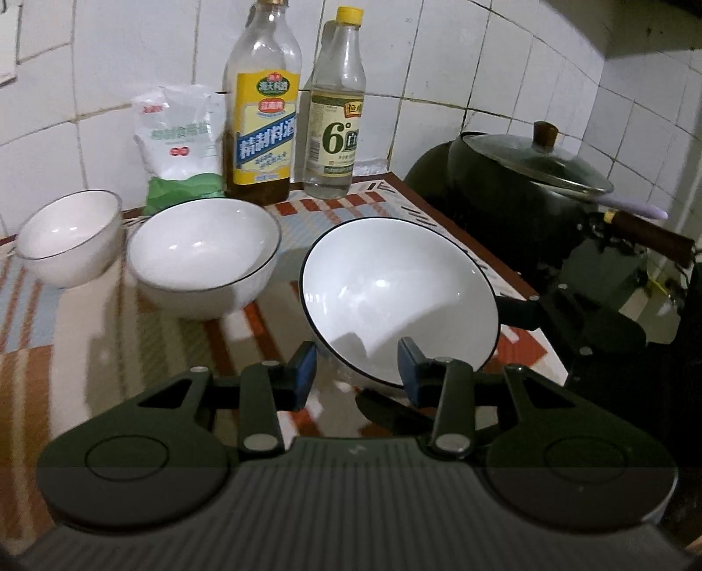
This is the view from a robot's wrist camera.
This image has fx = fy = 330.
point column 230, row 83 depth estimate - 30.3 cm
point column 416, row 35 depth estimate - 38.9 cm
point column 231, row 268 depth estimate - 26.5 cm
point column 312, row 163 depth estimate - 39.3 cm
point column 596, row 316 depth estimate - 15.4 cm
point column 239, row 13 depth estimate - 27.1 cm
